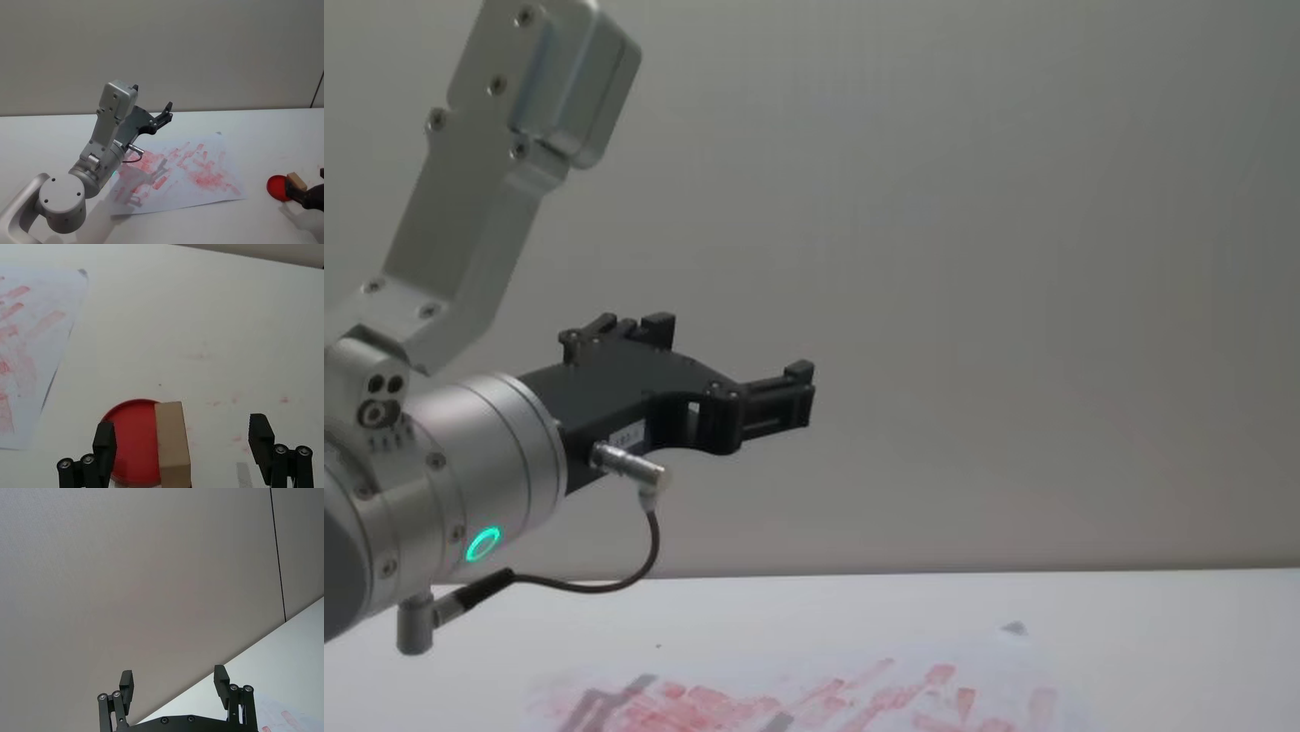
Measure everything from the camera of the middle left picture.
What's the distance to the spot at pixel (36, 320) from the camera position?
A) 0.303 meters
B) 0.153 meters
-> A)
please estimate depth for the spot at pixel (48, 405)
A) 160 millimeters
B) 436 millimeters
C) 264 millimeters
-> C)
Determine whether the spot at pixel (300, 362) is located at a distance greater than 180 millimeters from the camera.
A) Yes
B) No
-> A)
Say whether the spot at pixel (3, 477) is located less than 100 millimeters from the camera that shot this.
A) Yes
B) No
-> B)
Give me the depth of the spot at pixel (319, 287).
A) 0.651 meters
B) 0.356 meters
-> B)
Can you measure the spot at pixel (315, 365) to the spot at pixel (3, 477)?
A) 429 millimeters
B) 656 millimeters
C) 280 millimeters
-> C)
